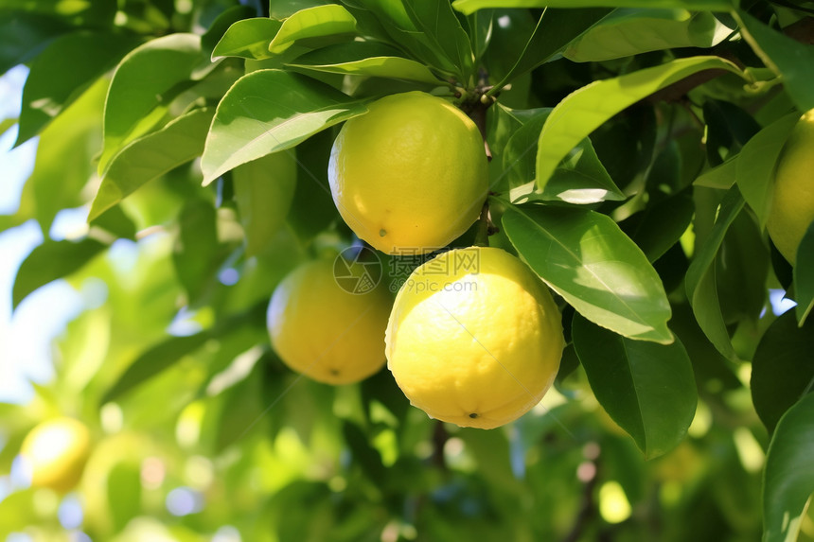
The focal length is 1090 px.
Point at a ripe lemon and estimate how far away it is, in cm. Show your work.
Location: (474, 338)
Opposite edges: (461, 249), (487, 427)
Size in pixels = √((487 − 461)² + (427 − 249)²) = 180 px
True size ≈ 7.4 cm
Distance = focal length × true size ÷ size in pixels = 1090 × 7.4 ÷ 180 = 44.8 cm
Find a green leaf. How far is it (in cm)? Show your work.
Location: (607, 106)
Opposite edges: (537, 151), (716, 57)
Size in pixels = √((716 − 537)² + (151 − 57)²) = 202 px
True size ≈ 7.3 cm
Distance = focal length × true size ÷ size in pixels = 1090 × 7.3 ÷ 202 = 39.4 cm
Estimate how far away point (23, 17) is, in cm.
62.2
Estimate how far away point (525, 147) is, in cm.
46.0
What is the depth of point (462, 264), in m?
0.455
